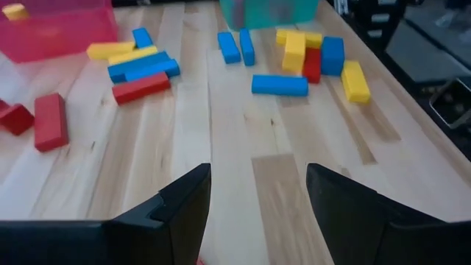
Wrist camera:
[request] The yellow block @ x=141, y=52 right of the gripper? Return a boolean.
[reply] False
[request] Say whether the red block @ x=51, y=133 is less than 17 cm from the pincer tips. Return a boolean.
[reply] False
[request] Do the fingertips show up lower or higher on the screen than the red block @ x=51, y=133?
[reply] Lower.
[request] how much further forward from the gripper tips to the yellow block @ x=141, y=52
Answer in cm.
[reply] ~30 cm.
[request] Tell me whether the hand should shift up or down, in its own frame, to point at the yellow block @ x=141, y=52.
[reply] Up.
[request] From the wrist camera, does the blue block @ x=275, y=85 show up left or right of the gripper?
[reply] Right.
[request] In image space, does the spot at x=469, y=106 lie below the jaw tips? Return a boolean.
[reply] False.
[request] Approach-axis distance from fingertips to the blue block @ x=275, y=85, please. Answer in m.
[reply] ~0.23 m.
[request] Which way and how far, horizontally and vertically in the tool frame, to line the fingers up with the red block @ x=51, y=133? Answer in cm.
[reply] 23 cm to the left, 4 cm down.
